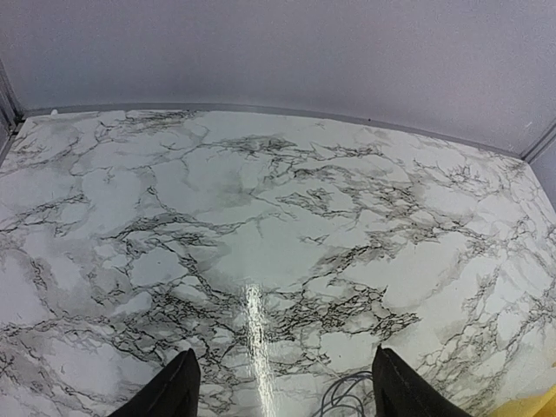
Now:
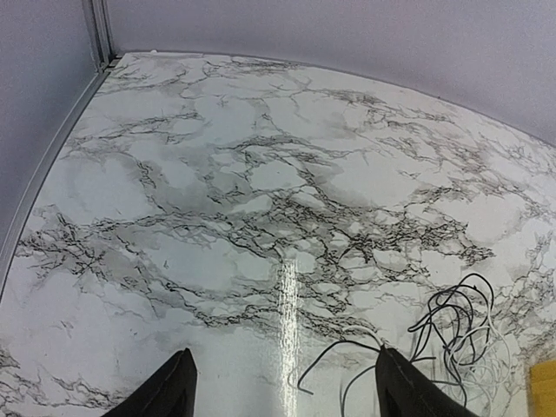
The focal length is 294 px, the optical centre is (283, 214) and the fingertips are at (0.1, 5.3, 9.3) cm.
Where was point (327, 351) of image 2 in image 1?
out of view
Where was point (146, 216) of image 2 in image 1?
[41, 321]
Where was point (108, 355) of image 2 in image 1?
out of view
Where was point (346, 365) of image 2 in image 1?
out of view
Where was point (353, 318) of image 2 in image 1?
[238, 416]
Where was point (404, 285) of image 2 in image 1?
[297, 377]
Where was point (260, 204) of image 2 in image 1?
[140, 303]
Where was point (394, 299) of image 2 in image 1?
[285, 394]
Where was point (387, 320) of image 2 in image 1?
[276, 415]
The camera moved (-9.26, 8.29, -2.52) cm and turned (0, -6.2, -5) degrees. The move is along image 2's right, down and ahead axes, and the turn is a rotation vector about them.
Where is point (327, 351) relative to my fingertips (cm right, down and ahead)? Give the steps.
Same point in image 1: out of view, so can't triangulate
Depth ≈ 22.3 cm
Right of the camera ≈ 3.6 cm
Down from the camera ≈ 11.3 cm
From the fingertips = (right, down, depth) - fingertips = (3.6, 11.3, 22.3) - (0.1, 5.3, 9.3) = (3.5, 6.0, 13.0) cm
Is that point where the fingertips would close? no
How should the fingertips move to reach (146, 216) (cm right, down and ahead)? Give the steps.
Same point in image 1: (41, 321)
Lens distortion: too large to triangulate
Depth ≈ 25.8 cm
Right of the camera ≈ -13.0 cm
Down from the camera ≈ 0.2 cm
From the fingertips = (right, down, depth) - fingertips = (-13.0, 0.2, 25.8) - (0.1, 5.3, 9.3) = (-13.1, -5.1, 16.5) cm
Is that point where the fingertips would close? no
